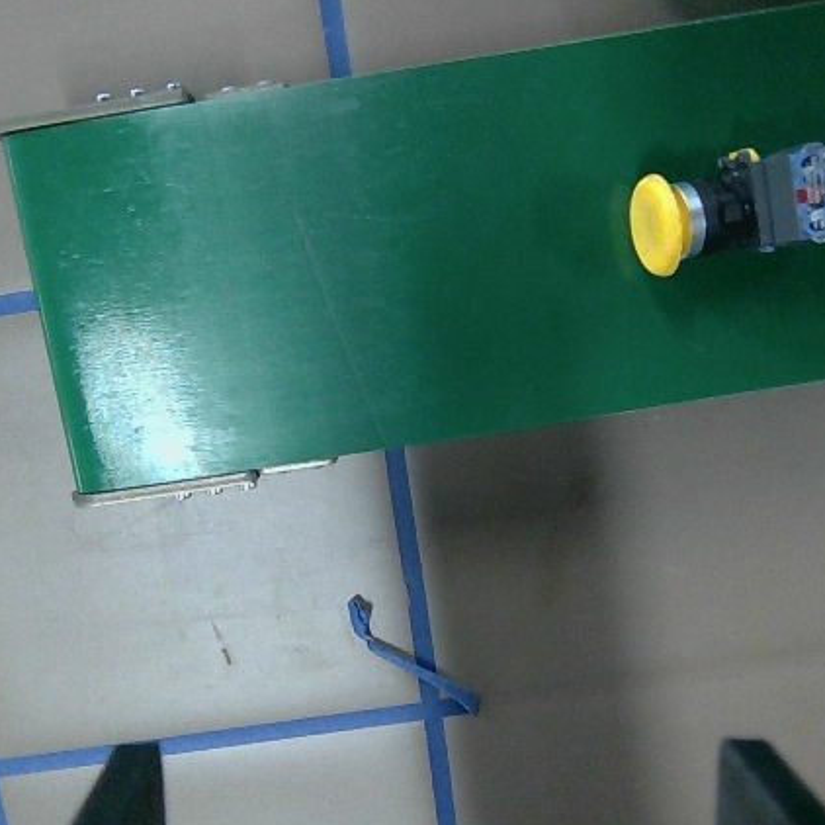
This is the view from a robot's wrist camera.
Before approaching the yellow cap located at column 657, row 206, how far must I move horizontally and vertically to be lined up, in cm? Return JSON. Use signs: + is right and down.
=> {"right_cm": 9.2, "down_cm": -12.0}
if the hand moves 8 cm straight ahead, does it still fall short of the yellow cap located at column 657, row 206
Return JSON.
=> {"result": true}
